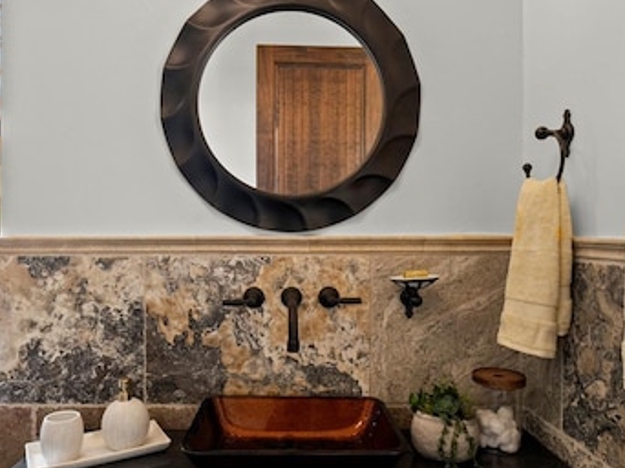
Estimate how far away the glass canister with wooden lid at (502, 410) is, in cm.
129.6
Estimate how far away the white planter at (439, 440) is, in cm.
123.8
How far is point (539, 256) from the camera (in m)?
1.21
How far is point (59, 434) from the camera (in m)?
1.21
